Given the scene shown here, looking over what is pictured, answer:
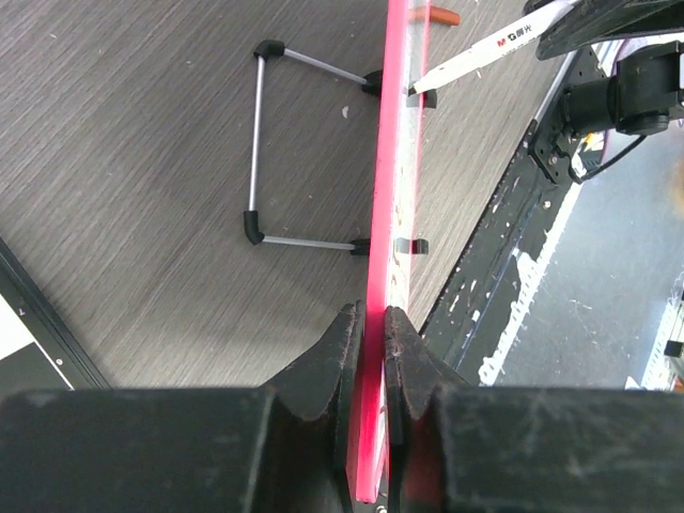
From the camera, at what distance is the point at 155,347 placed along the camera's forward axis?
32.6 centimetres

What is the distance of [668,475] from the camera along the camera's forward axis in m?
0.029

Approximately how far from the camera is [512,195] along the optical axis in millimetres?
525

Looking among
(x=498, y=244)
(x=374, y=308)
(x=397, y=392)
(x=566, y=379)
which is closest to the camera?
(x=397, y=392)

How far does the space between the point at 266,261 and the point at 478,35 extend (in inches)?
13.43

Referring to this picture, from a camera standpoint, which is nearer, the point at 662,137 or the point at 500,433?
the point at 500,433

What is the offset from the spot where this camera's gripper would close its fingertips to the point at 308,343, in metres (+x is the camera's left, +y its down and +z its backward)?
(0.037, 0.054, -0.238)

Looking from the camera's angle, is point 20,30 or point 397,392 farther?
point 20,30

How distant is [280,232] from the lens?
37.2 centimetres

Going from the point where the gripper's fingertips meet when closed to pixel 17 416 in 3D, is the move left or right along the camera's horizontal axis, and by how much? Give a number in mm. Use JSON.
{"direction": "left", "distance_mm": 33}

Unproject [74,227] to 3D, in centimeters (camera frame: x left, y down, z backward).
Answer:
(16.6, -1.8, -29.9)

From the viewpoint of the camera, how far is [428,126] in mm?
454

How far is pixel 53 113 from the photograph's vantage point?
292mm

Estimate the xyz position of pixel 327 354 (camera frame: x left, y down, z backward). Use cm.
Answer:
(0.3, 2.1, -9.9)

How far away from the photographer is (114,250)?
1.023 feet

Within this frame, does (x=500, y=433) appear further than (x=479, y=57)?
No

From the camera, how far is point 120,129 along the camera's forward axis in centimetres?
31.2

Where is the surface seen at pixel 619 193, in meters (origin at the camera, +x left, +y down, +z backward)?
(-0.415, -0.094, -0.657)

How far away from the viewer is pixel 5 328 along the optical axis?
0.267 metres

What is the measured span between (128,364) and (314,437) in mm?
309

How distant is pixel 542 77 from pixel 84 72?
49.2cm

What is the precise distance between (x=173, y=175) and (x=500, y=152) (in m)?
0.355

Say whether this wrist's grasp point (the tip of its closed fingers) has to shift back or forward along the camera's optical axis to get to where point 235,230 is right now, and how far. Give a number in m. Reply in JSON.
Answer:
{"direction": "forward", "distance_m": 0.205}

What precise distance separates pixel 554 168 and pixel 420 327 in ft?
0.915

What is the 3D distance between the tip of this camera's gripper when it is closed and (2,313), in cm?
22.8

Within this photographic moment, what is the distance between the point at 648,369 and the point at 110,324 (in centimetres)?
79.0

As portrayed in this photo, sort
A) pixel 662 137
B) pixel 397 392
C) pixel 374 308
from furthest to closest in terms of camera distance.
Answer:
pixel 662 137 → pixel 374 308 → pixel 397 392
